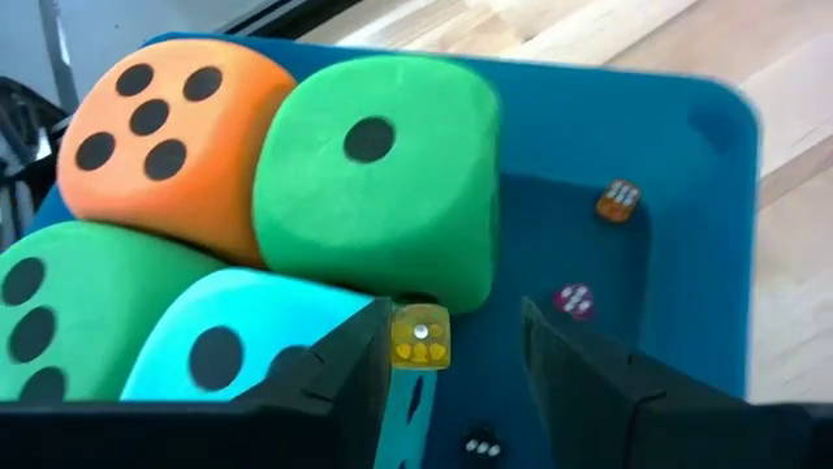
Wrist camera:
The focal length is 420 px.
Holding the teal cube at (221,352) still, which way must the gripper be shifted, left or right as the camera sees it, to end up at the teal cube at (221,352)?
left
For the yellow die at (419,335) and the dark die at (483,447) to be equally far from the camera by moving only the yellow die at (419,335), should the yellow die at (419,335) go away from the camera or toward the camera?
away from the camera
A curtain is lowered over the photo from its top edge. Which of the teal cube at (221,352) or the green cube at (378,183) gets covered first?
the green cube
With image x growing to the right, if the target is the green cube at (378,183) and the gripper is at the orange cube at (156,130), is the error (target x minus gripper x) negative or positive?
positive
